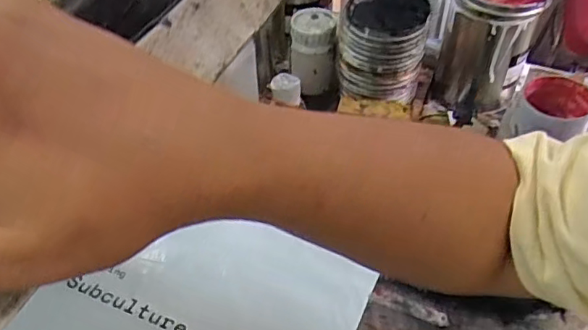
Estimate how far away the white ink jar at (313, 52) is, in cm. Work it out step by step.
Opposite edges: (314, 7), (309, 96)
Physical size: about 12.2 cm
Size in the image = sqrt((314 - 309)^2 + (96 - 7)^2) = 89 px
Focal length: about 550 px
Distance from the camera = focal length * physical size / size in the image = 550 * 12.2 / 89 = 75.4 cm
